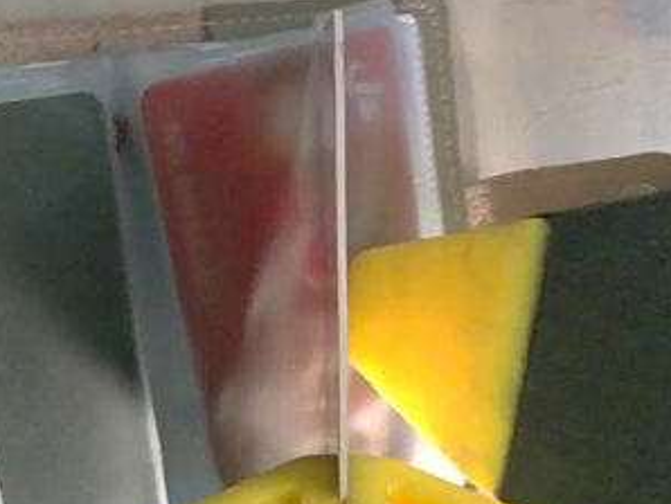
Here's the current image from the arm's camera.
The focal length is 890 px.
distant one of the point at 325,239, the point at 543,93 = The point at 543,93
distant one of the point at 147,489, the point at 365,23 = The point at 365,23
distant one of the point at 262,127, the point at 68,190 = The point at 262,127
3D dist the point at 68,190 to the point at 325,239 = 48 mm
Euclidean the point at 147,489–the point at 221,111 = 54 mm
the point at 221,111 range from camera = 130 mm
